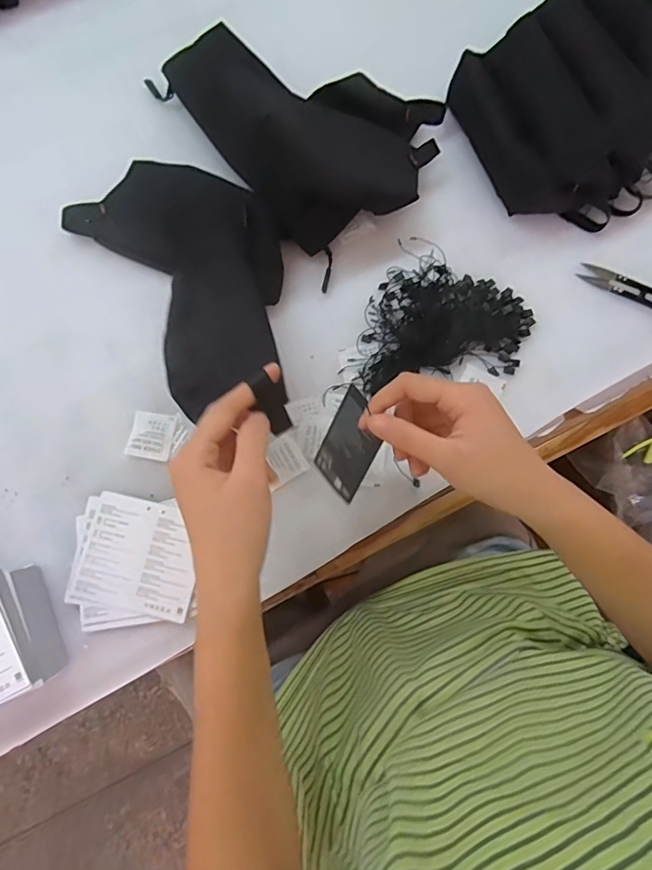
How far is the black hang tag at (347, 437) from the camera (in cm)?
38.6
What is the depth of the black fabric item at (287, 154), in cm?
47.5
